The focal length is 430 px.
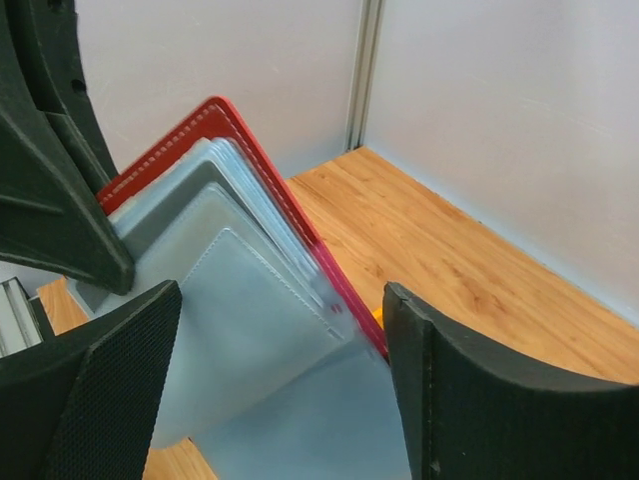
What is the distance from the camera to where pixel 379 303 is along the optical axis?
2.198 feet

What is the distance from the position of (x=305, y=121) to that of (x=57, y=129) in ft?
2.431

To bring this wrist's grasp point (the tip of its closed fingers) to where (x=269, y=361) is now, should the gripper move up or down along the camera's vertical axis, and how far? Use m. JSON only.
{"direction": "down", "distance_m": 0.025}

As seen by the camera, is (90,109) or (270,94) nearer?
(90,109)

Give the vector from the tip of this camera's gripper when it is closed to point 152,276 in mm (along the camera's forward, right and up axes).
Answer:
(4, -47, 5)

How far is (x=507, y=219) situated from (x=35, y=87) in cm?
77.6

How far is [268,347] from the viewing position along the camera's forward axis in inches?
5.99

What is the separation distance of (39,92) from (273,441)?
0.531 feet

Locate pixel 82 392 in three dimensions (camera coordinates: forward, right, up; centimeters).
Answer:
(8.0, -4.6, -2.9)

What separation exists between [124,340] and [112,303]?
2.64 inches

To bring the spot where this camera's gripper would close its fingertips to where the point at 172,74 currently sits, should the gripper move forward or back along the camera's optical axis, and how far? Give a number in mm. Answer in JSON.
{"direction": "forward", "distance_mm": 478}

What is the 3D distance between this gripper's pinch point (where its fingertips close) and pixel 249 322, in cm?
1.5

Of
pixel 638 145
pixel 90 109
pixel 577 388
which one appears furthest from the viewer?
pixel 638 145

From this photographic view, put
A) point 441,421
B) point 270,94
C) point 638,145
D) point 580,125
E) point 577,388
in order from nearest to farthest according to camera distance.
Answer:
point 577,388 → point 441,421 → point 638,145 → point 580,125 → point 270,94

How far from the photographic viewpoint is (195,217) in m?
0.143

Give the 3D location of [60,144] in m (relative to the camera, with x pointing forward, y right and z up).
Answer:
(0.152, -0.095, 0.035)

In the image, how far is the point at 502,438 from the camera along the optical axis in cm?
6.5

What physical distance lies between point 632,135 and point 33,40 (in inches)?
27.13

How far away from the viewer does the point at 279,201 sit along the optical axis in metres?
0.139

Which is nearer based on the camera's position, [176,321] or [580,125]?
[176,321]

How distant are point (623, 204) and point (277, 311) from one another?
2.196 feet

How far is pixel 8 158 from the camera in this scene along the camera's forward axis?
5.93 inches

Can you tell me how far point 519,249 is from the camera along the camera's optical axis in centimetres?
77.7

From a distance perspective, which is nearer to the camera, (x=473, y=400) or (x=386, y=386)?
(x=473, y=400)

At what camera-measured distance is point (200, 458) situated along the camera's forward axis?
0.492m

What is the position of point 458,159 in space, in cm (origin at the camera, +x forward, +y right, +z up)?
(81.7, 26.0, 15.1)

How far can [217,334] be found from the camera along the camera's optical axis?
15.3 cm
